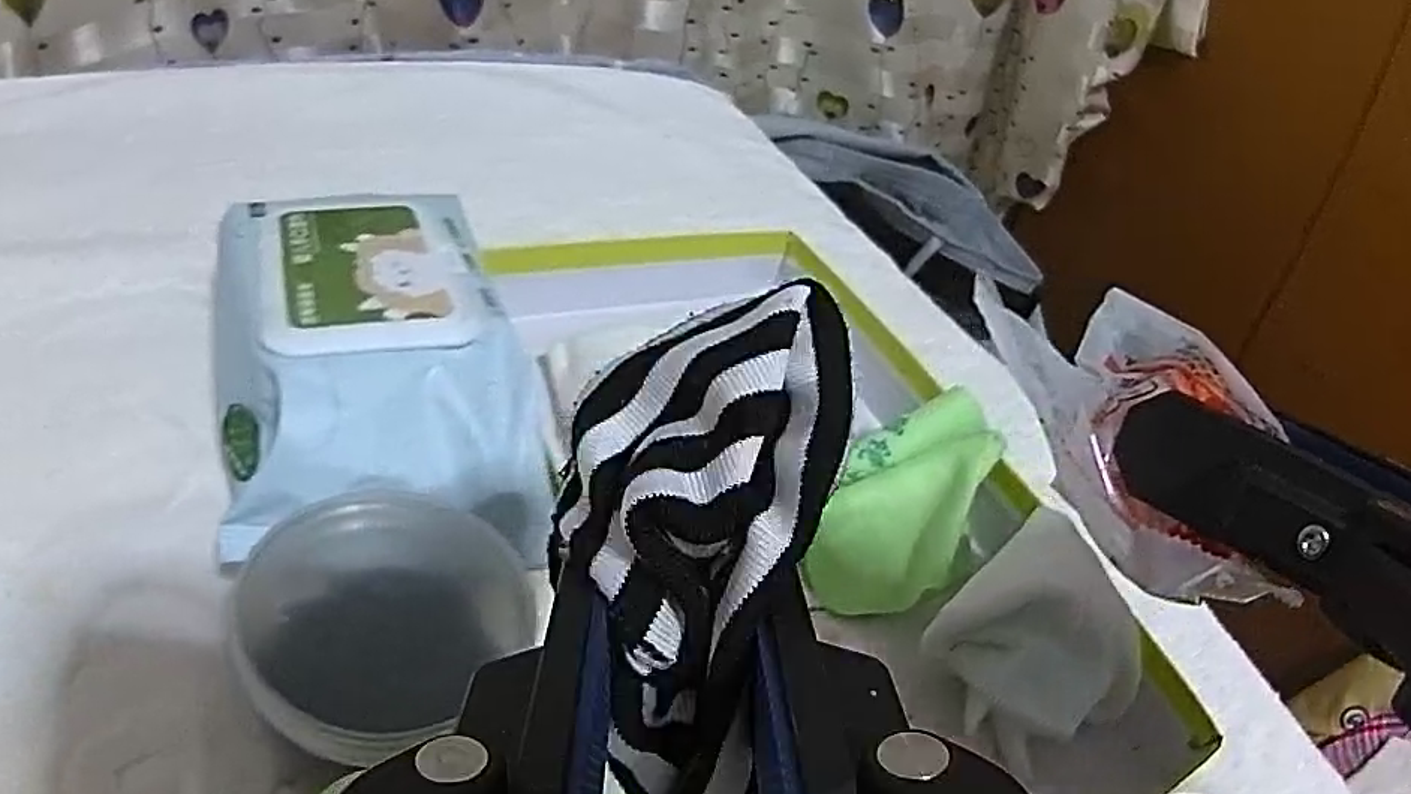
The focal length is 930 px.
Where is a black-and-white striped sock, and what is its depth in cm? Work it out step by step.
Location: (710, 447)
Edges: (620, 779), (744, 302)
Size in the image = √((744 - 620)² + (779 - 302)²) = 493 px
Real size ≈ 6.4 cm
Depth = focal length · real size / size in the image = 930 · 6.4 / 493 = 12.1 cm
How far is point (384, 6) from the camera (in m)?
0.726
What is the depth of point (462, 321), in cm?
25.7
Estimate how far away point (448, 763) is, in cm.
7.7
